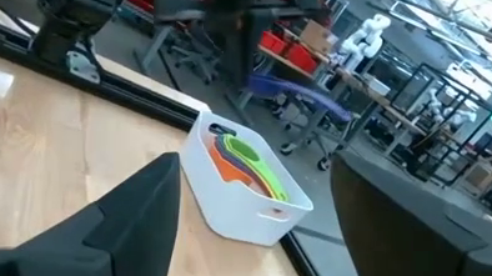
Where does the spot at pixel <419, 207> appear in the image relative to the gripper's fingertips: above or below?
below
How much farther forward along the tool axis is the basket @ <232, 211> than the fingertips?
31.9 centimetres
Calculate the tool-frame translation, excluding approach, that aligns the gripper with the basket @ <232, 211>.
right by 1.0 centimetres / down by 24.7 centimetres
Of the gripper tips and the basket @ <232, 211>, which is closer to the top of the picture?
the gripper tips
